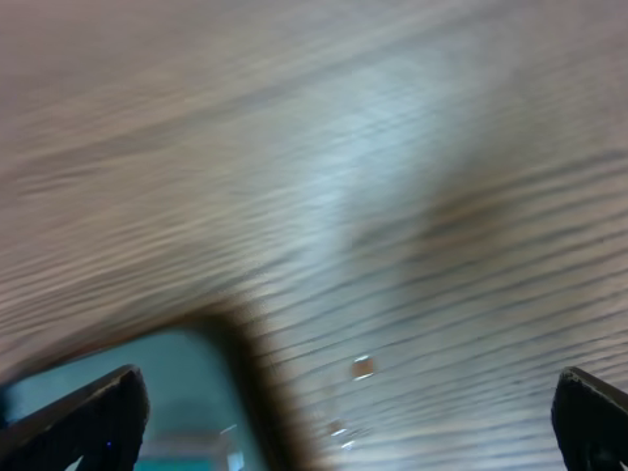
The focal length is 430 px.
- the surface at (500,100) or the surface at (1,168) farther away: The surface at (1,168)
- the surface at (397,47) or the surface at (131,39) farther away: The surface at (131,39)
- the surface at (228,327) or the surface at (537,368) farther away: The surface at (228,327)
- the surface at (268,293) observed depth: 24.3 centimeters
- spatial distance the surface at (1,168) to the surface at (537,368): 32.9 centimeters
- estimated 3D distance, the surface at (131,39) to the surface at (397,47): 14.4 centimeters
